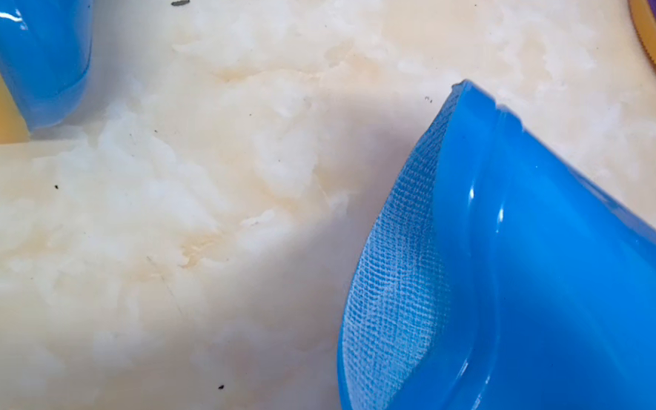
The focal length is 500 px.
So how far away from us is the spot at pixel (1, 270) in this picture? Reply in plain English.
The spot at pixel (1, 270) is at a depth of 16.9cm.

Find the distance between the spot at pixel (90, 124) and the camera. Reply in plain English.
From where the picture was taken, the spot at pixel (90, 124) is about 19.6cm away.

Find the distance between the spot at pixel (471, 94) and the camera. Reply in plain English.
In this image, the depth of the spot at pixel (471, 94) is roughly 12.6cm.

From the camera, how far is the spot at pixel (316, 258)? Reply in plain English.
Looking through the camera, the spot at pixel (316, 258) is about 18.2cm away.

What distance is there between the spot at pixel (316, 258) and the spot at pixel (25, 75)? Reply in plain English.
distance from the spot at pixel (316, 258) to the spot at pixel (25, 75) is roughly 10.1cm

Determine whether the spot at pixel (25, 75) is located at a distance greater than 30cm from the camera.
no

